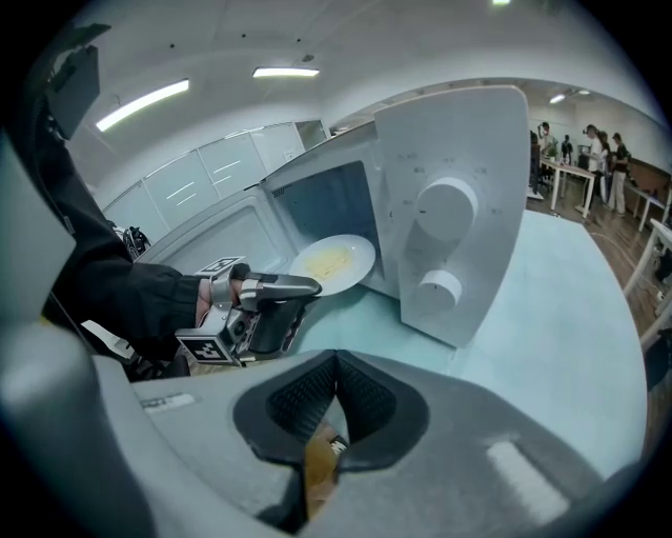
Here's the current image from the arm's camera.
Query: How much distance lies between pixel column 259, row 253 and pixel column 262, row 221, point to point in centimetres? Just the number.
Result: 8.0
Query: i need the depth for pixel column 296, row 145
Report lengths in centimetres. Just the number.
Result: 289.4
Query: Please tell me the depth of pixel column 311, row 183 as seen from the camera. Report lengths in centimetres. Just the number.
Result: 39.8
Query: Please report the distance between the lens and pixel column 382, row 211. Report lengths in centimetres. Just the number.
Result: 17.1
